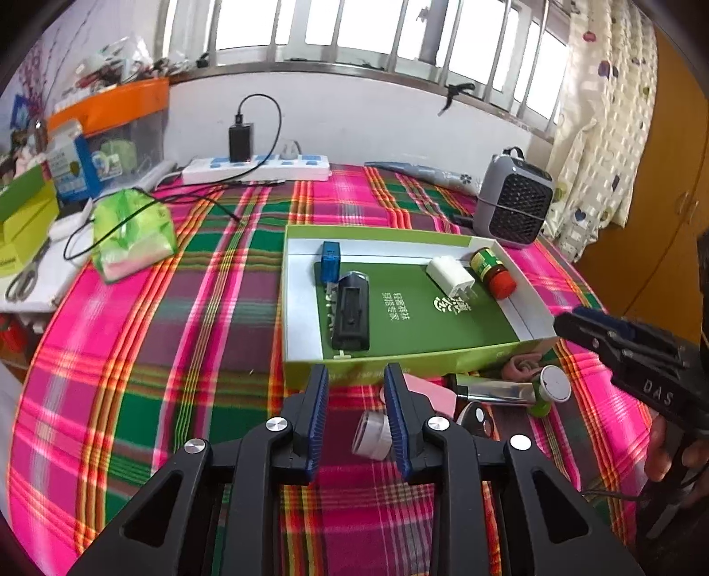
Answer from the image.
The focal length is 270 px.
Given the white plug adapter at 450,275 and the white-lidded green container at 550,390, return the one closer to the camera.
the white-lidded green container
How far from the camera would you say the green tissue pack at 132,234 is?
about 19.5cm
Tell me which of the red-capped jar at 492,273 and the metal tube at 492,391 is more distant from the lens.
the red-capped jar
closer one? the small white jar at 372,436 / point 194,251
the small white jar at 372,436
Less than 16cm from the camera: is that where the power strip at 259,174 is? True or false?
false
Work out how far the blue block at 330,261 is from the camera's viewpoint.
about 20.8cm
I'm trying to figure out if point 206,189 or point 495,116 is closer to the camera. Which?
point 206,189
